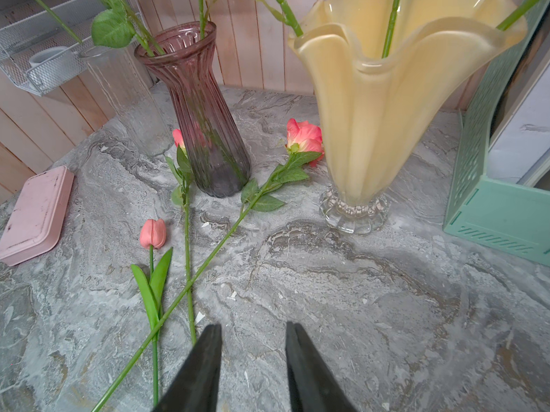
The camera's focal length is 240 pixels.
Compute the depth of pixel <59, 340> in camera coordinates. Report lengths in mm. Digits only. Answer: 290
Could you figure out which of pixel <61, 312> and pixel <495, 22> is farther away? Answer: pixel <61, 312>
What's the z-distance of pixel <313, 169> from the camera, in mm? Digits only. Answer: 413
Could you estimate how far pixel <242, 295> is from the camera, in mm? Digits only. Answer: 300
